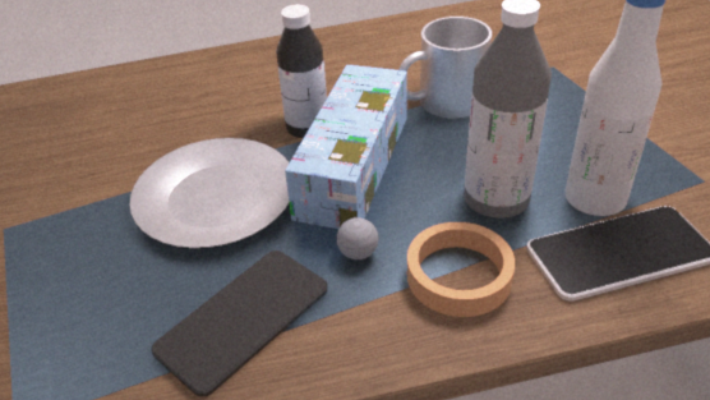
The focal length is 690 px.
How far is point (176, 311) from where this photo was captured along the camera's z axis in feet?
2.07

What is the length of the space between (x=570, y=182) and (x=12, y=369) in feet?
1.82

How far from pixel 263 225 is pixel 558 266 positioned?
0.928 feet

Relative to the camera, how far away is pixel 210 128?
84.7 cm

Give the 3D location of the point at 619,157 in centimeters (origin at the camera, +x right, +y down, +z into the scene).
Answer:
(24.3, -3.9, 65.5)

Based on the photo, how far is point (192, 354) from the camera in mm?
584

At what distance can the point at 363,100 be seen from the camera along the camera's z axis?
755 mm

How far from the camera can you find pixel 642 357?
1297 mm

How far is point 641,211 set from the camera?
0.70m

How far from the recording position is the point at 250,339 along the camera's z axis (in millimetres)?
594

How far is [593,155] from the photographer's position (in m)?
0.66

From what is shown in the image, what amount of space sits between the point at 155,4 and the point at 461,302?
221.3 centimetres

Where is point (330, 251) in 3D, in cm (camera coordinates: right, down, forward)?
(-2.5, 5.0, 68.1)

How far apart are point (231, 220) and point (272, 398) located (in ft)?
0.71

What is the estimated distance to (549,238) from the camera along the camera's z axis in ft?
2.21

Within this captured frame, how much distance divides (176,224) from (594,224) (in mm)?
416

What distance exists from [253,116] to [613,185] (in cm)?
42.6

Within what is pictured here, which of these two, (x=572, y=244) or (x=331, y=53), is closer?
(x=572, y=244)

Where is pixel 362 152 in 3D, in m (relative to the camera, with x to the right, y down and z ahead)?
(0.006, -0.047, 0.686)
